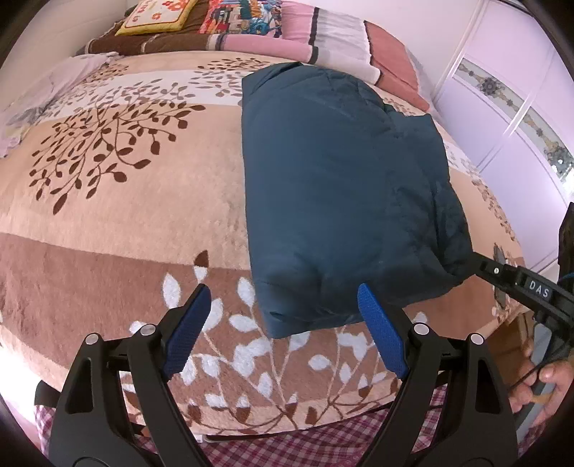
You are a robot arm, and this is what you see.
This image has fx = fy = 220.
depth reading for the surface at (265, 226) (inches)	6.5
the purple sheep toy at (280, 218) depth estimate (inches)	No purple sheep toy in view.
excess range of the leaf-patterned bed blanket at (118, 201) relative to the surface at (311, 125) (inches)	1.1
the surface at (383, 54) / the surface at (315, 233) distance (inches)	52.9
